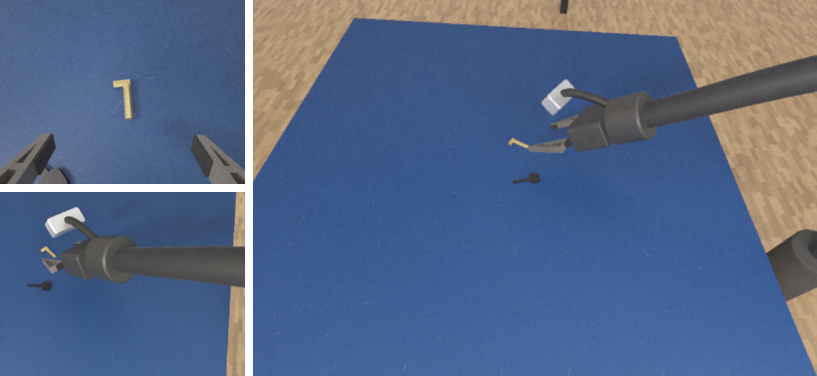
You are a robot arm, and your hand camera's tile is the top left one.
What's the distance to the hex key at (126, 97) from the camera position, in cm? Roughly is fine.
~14cm
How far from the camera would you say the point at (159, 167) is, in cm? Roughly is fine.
~12cm
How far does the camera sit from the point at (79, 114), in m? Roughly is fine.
~0.15m
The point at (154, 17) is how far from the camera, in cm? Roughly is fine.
~20cm
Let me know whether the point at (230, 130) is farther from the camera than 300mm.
no
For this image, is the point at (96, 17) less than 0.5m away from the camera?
yes
